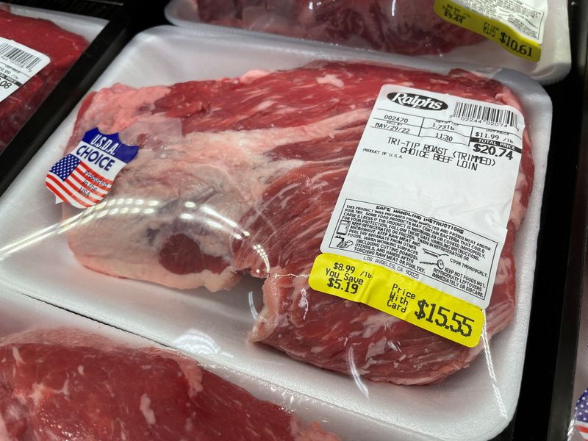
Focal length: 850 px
From the viewpoint of this photo, the marbled red meat at (270,205) is 31.0 cm away.
In this image, the depth of the yellow sale sticker at (398,298) is roughly 28.4 cm.
The z-distance from the camera to the spot at (102,153) is 33.2 cm.
Relative to the camera, the spot at (552,67) sits at a depth of 36.5 cm.
The estimated distance from the yellow sale sticker at (398,298) to the marbled red meat at (270,205) is 6.0 cm.
Of the spot at (70,364) and the spot at (200,59), the shallower in depth is the spot at (70,364).
The segment joining the spot at (70,364) and the spot at (200,59) has a length of 17.1 cm.
